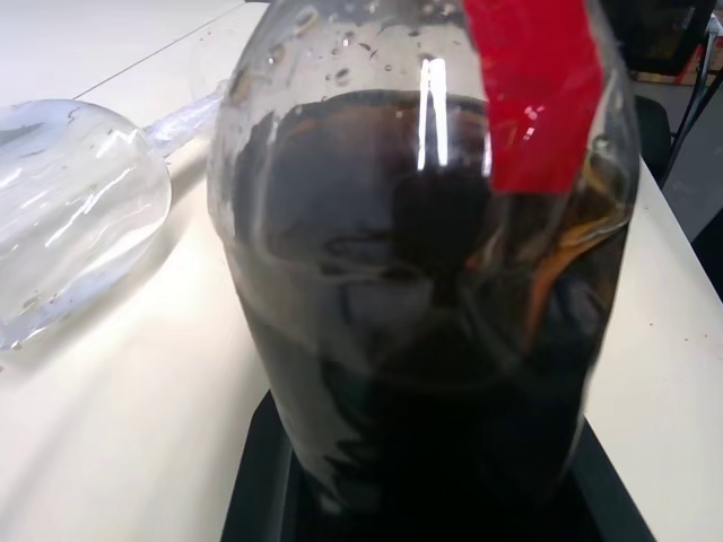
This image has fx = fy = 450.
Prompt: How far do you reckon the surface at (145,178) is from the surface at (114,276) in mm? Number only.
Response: 40

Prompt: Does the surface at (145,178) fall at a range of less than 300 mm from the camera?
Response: yes

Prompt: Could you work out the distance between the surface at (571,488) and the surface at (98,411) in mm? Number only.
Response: 141

